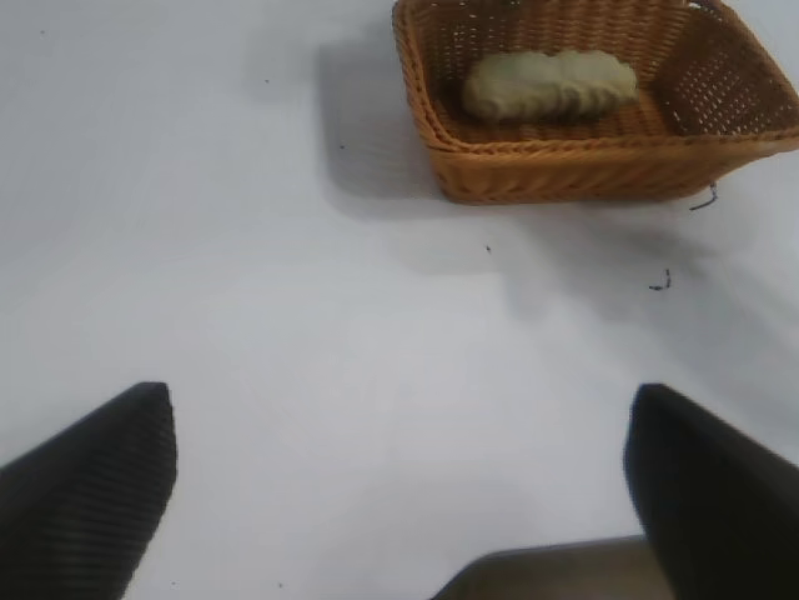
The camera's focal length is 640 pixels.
the bread located at 528,86 end-to-end length: 5in
estimated 3D distance, the basket located at 717,109 to the bread located at 528,86: 6in
sensor-to-basket located at 717,109 distance: 19in
